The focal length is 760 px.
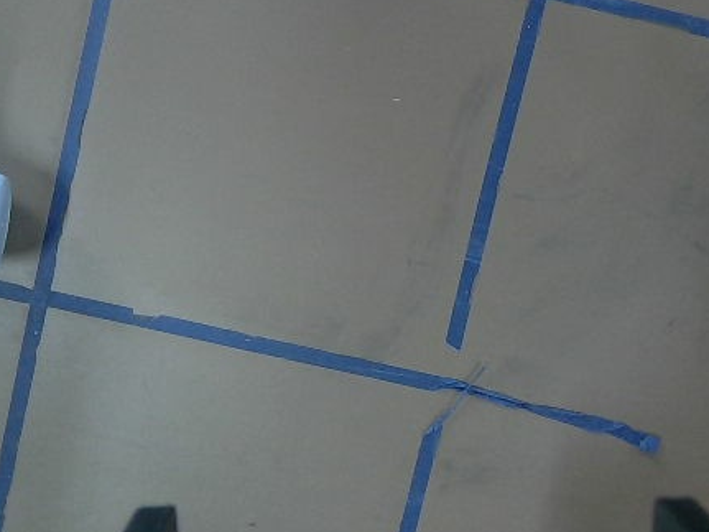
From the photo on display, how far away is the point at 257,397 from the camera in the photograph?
0.46 metres

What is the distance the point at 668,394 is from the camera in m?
0.46

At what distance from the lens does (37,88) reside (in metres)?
0.43

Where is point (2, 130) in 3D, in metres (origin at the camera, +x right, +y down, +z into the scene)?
(-0.203, -0.078, 0.438)

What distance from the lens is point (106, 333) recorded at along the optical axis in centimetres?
45.2

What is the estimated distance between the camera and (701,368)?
459 millimetres

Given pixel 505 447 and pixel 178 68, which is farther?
pixel 505 447

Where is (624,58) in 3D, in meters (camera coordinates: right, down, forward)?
(0.155, -0.120, 0.437)

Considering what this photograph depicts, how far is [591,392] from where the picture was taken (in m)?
0.46

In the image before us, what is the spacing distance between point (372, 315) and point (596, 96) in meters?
0.18

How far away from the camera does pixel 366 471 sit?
46.4cm

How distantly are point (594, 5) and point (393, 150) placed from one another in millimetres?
141

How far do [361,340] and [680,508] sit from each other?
0.32 m

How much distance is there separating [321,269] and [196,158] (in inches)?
3.81

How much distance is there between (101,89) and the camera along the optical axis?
1.430 ft

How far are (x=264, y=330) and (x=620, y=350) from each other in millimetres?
212

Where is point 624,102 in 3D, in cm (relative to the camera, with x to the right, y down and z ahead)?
(15.6, -9.4, 44.0)

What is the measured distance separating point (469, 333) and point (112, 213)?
221 millimetres

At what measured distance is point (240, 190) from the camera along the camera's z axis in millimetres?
443
